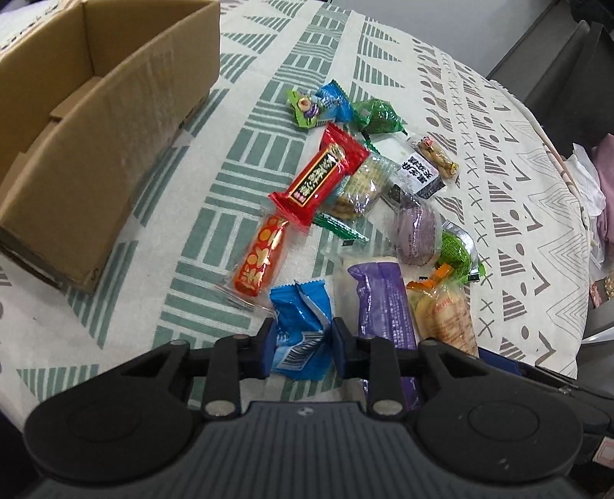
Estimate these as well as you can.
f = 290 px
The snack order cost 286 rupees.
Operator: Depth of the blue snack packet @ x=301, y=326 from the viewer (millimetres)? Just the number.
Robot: 143
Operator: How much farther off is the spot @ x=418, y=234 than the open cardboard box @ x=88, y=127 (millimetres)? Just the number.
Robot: 96
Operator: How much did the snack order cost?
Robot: 286 rupees
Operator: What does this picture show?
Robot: A black gripper reaches toward a group of colourful wrapped snacks on a patterned tablecloth, with an open carton beside them.
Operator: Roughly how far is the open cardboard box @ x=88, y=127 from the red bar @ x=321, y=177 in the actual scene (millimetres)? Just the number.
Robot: 131
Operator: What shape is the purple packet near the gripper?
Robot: It is long and narrow, roughly rectangular.
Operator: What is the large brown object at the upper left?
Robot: An open cardboard box
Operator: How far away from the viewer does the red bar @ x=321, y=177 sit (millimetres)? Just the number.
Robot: 169
